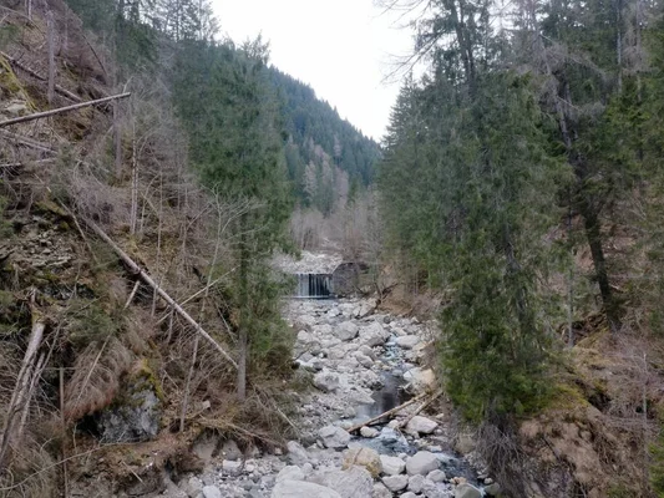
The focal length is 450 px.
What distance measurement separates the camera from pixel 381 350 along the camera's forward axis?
20.3 metres

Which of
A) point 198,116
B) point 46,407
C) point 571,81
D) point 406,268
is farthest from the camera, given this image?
point 406,268

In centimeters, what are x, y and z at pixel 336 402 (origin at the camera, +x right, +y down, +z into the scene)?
(15, 461, 1340)

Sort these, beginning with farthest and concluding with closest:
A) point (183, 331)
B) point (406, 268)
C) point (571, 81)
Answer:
point (406, 268), point (571, 81), point (183, 331)

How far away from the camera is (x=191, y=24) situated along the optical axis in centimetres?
2115

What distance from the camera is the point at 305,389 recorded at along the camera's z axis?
1253 cm

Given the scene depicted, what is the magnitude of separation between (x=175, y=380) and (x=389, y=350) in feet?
42.8

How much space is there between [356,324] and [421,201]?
8.93 meters

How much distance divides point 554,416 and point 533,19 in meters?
8.63

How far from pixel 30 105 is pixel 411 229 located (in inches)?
716

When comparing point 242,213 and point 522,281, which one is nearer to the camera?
point 522,281

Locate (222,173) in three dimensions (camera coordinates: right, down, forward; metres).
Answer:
(-2.48, -1.71, 10.17)

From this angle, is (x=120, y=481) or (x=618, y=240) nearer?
(x=120, y=481)

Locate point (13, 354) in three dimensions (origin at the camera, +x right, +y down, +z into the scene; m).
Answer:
(-4.69, 1.55, 6.65)

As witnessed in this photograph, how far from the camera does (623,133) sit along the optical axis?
10.3 metres

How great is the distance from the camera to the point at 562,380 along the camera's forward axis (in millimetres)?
8375

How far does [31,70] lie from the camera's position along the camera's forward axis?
11.6m

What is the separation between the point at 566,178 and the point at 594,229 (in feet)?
8.11

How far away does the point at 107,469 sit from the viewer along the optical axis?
6786 mm

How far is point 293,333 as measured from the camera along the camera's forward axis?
12.2m

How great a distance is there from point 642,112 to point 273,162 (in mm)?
8125

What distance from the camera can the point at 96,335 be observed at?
7.29 metres

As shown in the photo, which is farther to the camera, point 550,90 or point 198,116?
point 198,116
